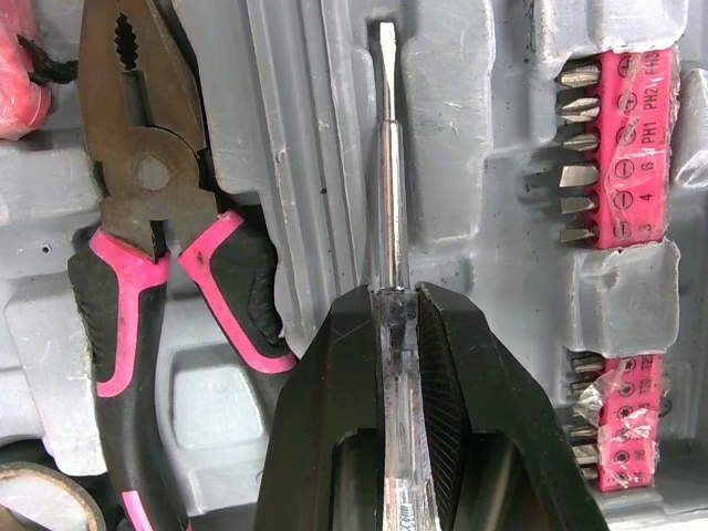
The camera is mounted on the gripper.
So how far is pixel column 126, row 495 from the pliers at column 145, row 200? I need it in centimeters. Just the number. 8.0
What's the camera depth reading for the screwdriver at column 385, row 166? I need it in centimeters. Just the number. 9.9
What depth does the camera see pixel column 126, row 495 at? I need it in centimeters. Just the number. 11.6
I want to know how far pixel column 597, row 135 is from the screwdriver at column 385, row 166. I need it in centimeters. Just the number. 5.4
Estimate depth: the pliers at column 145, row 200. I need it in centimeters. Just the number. 10.1
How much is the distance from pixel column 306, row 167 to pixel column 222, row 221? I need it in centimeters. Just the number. 2.4
